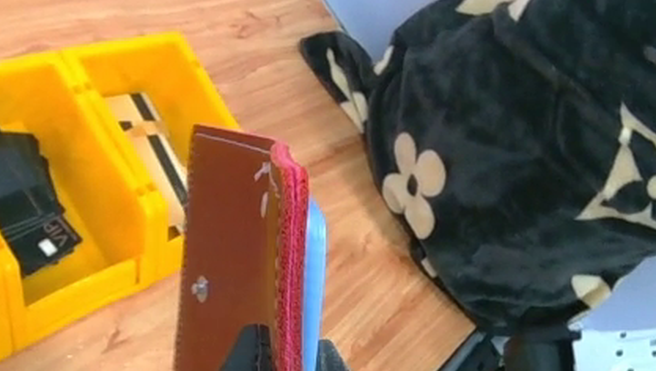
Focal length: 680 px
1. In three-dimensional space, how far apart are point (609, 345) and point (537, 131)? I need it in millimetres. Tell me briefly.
~202 millimeters
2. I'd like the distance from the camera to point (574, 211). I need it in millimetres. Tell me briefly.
The depth is 648 millimeters.
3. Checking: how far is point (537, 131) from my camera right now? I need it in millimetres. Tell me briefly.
641 millimeters.
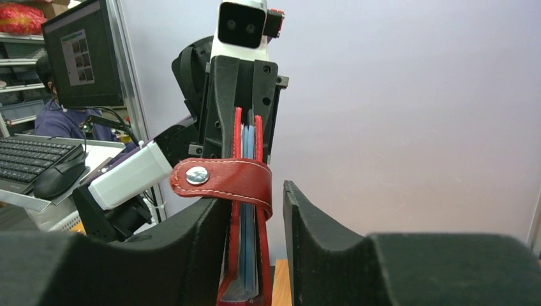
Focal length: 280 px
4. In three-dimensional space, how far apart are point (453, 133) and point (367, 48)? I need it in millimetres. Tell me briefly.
~296 millimeters
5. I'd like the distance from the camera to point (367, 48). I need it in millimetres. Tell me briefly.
The depth is 617 millimeters.
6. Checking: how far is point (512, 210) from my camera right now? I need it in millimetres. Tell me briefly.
702 millimeters.
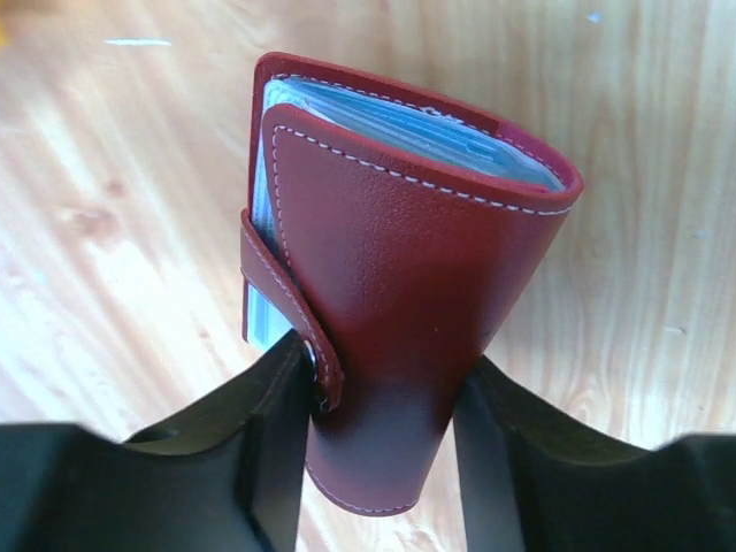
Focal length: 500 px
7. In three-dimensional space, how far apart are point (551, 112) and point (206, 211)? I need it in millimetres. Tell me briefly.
~123 millimeters
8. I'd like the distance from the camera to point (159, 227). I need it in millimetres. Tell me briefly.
The depth is 200 millimeters.
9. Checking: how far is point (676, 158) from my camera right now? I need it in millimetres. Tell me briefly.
108 millimeters.
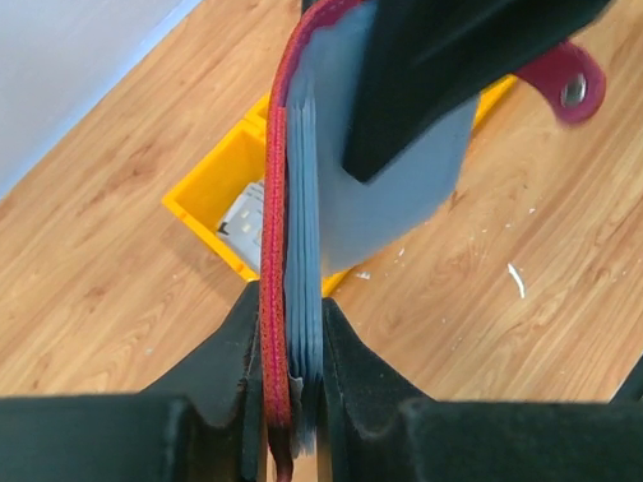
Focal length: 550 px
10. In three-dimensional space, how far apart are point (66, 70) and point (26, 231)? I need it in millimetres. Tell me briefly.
~222 millimeters
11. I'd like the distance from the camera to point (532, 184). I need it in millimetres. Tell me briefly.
The depth is 527 millimeters.
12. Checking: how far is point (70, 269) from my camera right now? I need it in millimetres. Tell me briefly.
630 millimeters.
